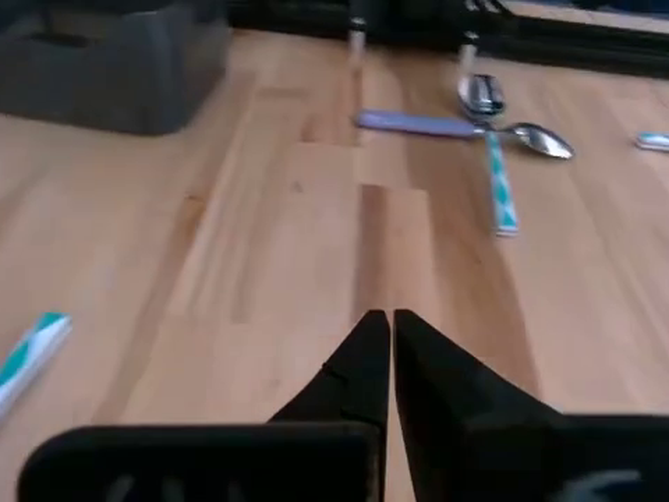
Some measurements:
How far does point (x=179, y=269) lie from the point of view of this shot, in centimeters? Leave out the unit.
23.4
Give me the depth of point (x=85, y=458). I need it in centimeters. Leave out the unit.
3.6
Let me know the depth of point (x=375, y=202). I need it in centimeters. Leave out the unit.
28.1
